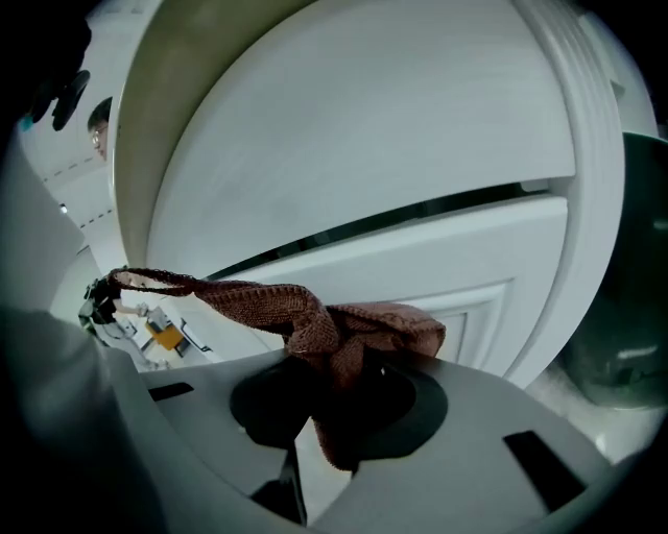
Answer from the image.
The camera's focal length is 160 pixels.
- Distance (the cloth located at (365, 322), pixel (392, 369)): 30 millimeters.
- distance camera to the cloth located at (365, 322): 88 millimeters.
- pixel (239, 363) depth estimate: 66 millimeters.
